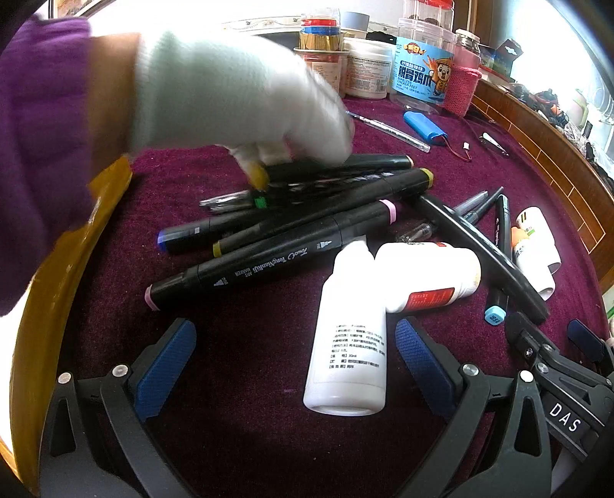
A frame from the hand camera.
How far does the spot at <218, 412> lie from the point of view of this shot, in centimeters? 8.7
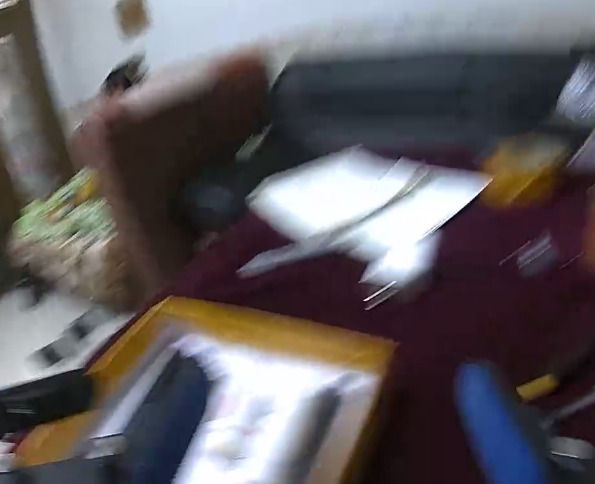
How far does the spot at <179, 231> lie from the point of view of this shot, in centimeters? 152.6
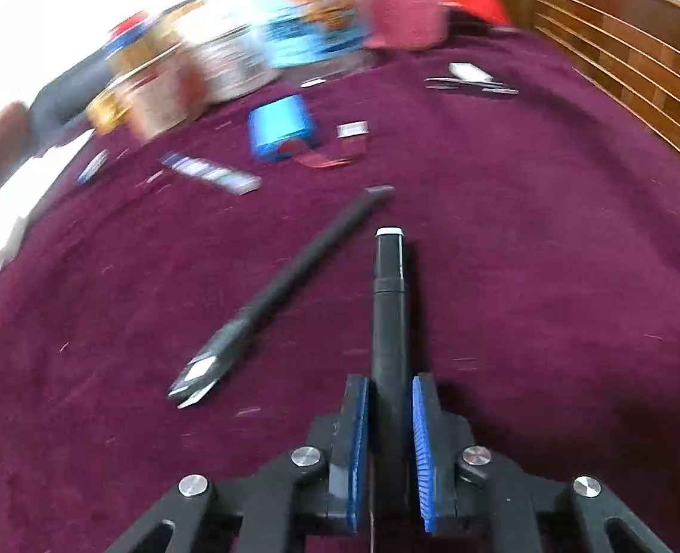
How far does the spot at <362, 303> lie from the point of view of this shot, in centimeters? 16.2
